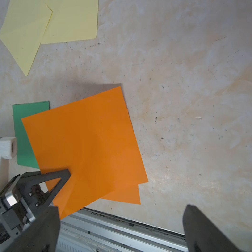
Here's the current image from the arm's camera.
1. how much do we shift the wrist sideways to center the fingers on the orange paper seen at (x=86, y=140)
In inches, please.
2.7in to the left
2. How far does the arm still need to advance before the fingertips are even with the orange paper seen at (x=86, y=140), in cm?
18.2cm
